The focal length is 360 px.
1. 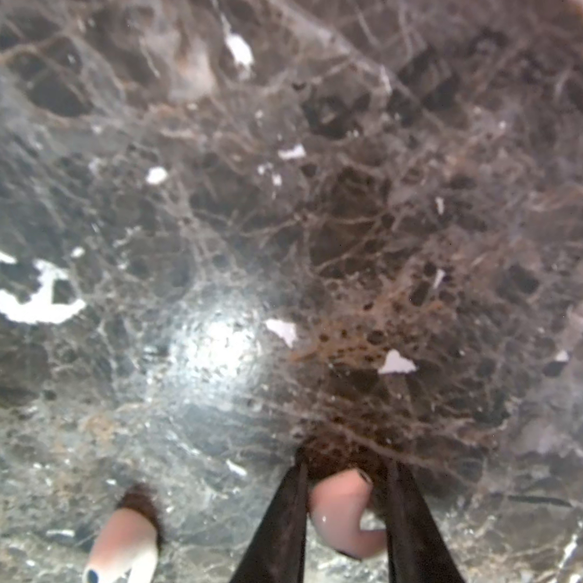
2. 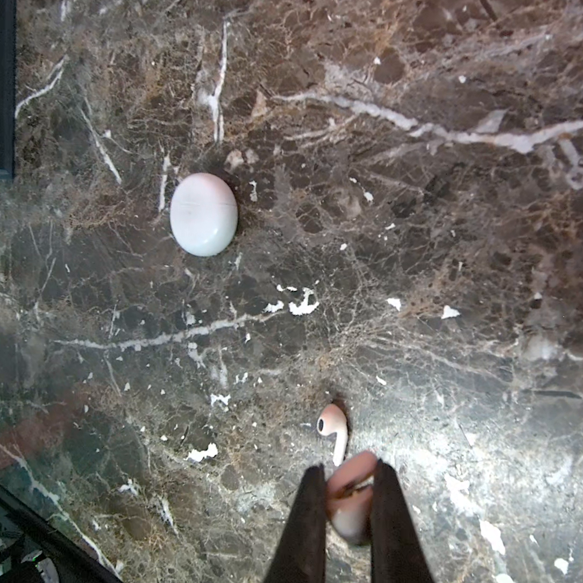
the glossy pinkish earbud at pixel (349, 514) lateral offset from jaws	2 millimeters to the right
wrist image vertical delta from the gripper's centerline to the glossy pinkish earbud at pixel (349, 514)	5 millimeters down
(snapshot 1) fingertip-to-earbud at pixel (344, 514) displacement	1 millimeter to the right / 2 millimeters down / 6 millimeters back
